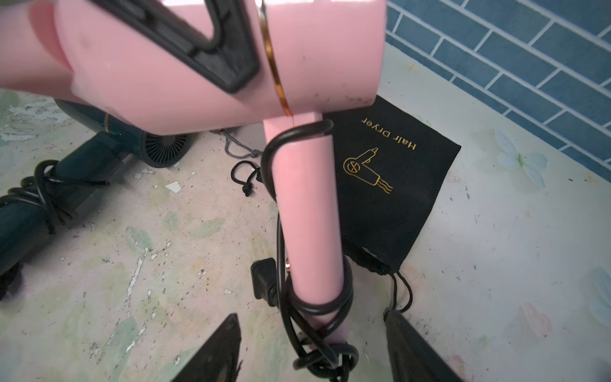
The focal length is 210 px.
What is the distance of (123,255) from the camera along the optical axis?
0.216m

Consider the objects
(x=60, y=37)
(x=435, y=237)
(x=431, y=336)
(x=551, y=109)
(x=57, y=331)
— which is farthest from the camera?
(x=551, y=109)

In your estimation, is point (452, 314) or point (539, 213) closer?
point (452, 314)

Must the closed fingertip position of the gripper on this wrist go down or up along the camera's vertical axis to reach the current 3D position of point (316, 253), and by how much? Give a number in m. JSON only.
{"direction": "up", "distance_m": 0.023}

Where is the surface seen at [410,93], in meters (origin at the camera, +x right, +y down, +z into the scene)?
(0.197, -0.188, 0.415)

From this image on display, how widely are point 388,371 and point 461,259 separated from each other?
0.166 metres

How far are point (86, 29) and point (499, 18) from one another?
53.7 cm

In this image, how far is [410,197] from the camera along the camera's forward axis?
0.292 meters

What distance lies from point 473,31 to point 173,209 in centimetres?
55.6

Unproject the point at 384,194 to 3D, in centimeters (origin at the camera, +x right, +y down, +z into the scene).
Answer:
(10.2, -0.4, 28.8)

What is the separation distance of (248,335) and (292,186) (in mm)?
173

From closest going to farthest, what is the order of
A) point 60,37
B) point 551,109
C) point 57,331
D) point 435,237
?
point 60,37 < point 57,331 < point 435,237 < point 551,109

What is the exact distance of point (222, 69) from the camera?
0.075m

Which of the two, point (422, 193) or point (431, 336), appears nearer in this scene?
point (431, 336)

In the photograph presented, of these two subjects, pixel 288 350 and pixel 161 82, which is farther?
pixel 288 350

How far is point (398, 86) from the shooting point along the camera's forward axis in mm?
417

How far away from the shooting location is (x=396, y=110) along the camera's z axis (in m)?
0.368

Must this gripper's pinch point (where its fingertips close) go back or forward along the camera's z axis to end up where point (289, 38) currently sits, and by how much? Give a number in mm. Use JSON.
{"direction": "back", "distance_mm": 19}

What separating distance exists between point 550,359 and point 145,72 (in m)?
0.450

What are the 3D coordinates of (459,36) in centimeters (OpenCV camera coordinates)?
(28.4, -28.3, 40.2)

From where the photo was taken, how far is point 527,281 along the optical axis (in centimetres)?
29.2

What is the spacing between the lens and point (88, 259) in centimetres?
20.8

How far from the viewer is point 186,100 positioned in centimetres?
8.8

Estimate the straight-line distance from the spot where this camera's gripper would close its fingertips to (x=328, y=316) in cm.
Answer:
3.5

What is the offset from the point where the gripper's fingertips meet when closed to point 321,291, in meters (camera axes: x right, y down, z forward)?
(0.007, -0.002, 0.025)

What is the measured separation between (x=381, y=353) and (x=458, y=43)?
1.676 ft

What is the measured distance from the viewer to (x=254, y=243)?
0.800ft
